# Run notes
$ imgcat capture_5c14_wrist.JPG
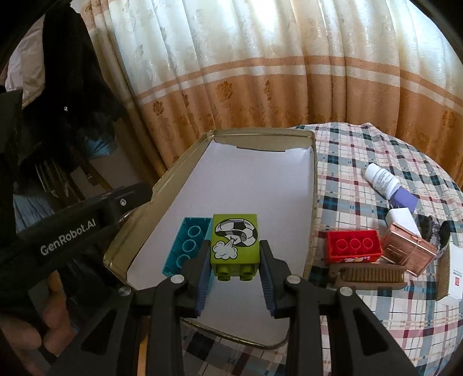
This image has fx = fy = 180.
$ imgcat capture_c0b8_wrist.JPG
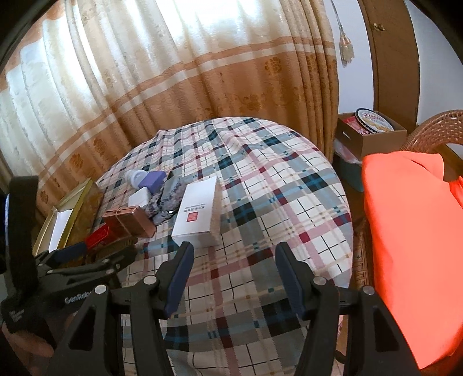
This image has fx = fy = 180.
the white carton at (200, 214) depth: 16.7 cm
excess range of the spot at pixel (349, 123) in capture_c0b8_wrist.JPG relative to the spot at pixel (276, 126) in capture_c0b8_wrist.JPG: 40.3 cm
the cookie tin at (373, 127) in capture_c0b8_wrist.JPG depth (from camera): 62.0 cm
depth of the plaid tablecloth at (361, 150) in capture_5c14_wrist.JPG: 27.3 cm
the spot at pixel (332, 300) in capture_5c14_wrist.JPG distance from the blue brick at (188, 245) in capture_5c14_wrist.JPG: 12.6 cm
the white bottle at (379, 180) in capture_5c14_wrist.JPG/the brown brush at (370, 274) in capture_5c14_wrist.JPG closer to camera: the brown brush
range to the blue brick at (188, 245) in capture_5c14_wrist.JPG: 15.4 cm
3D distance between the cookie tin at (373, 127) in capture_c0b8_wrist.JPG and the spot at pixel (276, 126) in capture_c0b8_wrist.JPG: 73.5 cm
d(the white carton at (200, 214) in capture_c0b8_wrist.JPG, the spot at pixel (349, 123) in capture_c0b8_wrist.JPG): 89.7 cm
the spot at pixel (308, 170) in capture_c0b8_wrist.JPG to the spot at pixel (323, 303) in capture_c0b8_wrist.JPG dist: 15.9 cm
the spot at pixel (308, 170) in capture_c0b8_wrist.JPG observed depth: 18.9 cm
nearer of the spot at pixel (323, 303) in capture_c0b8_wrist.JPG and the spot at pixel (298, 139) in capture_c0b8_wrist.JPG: the spot at pixel (323, 303) in capture_c0b8_wrist.JPG
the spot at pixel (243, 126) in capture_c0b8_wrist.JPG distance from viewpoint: 32.3 cm
